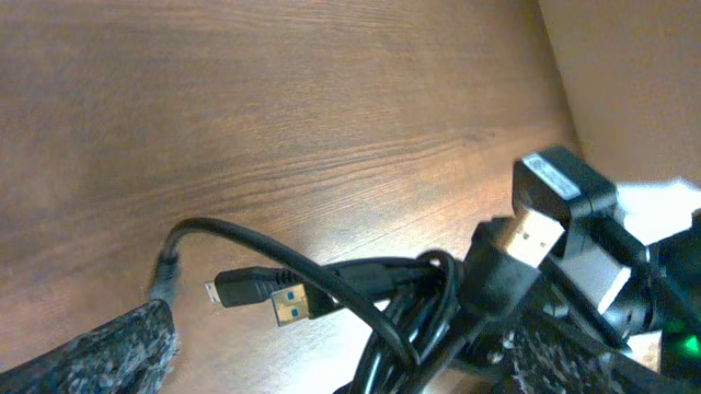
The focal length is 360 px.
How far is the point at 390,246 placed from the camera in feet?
1.322

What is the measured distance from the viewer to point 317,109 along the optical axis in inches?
14.60

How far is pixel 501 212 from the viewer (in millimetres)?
558

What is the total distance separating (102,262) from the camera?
0.240m

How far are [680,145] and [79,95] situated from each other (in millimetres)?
972

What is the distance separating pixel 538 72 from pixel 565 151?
26.71 inches

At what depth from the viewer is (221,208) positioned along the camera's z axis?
11.61 inches

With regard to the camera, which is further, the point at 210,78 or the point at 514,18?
the point at 514,18

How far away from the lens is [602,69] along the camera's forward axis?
767 millimetres

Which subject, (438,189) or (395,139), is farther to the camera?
(438,189)

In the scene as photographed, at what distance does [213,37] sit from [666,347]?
405mm

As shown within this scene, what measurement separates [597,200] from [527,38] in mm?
718

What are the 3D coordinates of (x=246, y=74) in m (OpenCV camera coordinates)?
(-0.097, -0.114, 0.329)

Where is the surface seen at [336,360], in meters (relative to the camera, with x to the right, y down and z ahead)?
(-0.014, 0.155, 0.337)

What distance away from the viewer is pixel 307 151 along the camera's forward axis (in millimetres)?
356

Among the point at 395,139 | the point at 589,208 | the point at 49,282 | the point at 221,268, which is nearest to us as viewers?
the point at 589,208

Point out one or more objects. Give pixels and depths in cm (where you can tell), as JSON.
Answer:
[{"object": "smaller dark plug", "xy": [228, 289]}, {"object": "wider gold-tipped plug", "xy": [291, 304], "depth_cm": 18.9}]

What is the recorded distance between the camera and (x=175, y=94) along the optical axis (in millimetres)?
287
